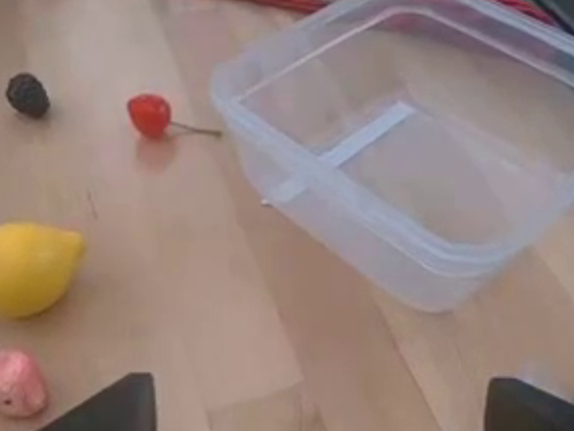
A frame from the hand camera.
[request] More than 40 centimeters wide: is that true of the container @ (x=429, y=120)? Return a boolean.
[reply] False
[request] Depth estimate for the container @ (x=429, y=120), please. Roughly is fine.
[reply] Estimated at 41 centimeters.
[request] In three-dimensional space, how far apart are the lemon @ (x=25, y=255) and the container @ (x=429, y=120)? Roughly is fine.
[reply] approx 26 centimeters
